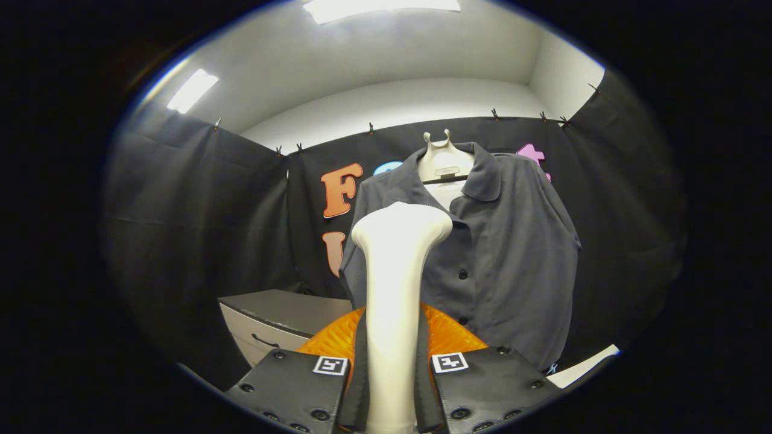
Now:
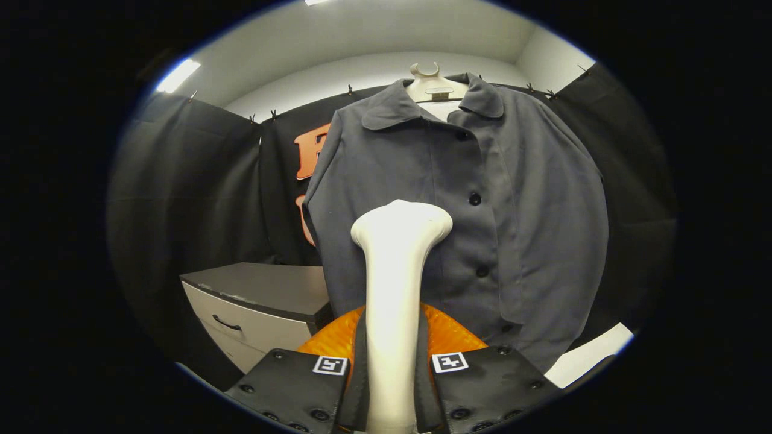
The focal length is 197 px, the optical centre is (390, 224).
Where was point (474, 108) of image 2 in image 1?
[473, 194]
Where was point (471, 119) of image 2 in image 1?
[469, 205]
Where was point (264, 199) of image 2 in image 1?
[292, 231]
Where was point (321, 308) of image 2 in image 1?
hidden
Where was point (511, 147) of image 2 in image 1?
[499, 231]
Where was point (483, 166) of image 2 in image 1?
[473, 249]
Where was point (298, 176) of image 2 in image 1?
[325, 214]
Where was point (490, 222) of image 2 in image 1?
[472, 291]
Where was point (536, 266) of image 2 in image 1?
[506, 320]
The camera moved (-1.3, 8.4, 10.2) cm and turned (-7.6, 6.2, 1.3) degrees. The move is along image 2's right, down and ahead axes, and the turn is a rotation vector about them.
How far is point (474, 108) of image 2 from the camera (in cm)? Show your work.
In image 1: (473, 194)
Lens distortion: too large to triangulate
Estimated depth ~ 21.7 cm
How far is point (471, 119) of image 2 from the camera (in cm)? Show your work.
In image 1: (469, 205)
Lens distortion: too large to triangulate
Estimated depth ~ 22.0 cm
